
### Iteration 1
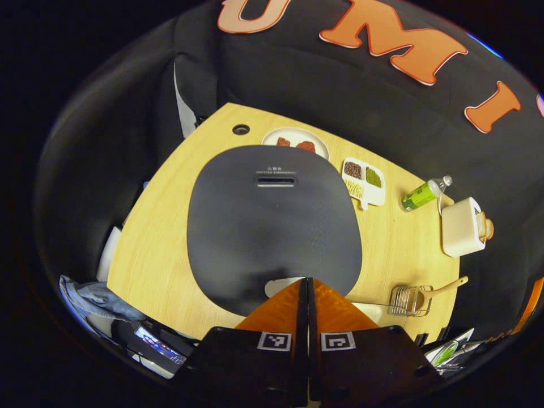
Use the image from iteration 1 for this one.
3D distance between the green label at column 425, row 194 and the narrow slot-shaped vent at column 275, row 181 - 46.4 cm.

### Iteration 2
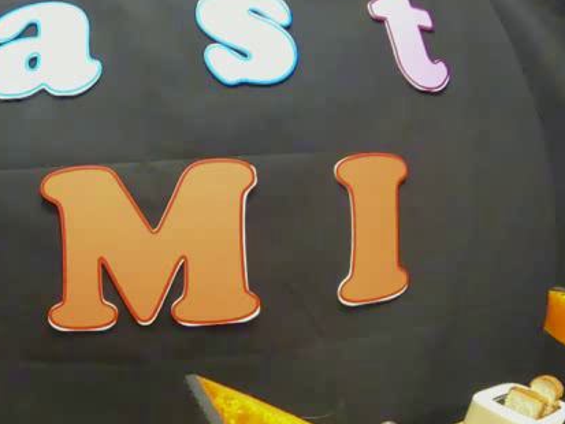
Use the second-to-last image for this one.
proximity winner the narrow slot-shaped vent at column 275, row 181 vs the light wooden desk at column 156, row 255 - The narrow slot-shaped vent.
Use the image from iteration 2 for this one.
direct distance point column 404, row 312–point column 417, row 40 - 61.3 cm.
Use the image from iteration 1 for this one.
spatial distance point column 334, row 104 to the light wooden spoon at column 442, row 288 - 68.6 cm.
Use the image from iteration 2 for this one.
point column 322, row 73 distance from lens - 78.9 cm.
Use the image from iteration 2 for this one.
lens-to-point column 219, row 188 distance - 70.6 cm.
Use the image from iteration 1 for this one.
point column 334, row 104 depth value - 47.6 cm.
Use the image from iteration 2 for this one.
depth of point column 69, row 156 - 64.4 cm.
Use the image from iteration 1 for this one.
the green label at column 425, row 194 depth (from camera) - 38.7 cm.
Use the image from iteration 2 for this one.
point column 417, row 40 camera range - 87.3 cm.
